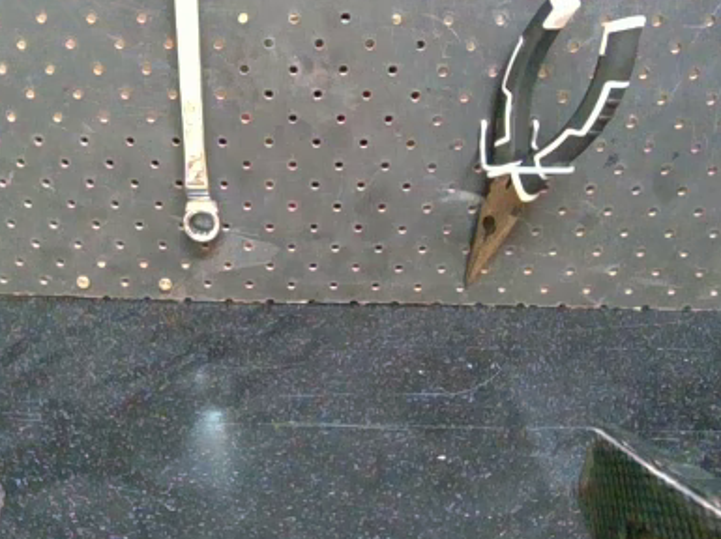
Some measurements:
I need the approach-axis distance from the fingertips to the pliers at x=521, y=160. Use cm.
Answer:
Around 25.5 centimetres to go.
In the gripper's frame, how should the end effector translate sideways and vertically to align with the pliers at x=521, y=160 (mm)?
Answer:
It's 119 millimetres right and 31 millimetres down.
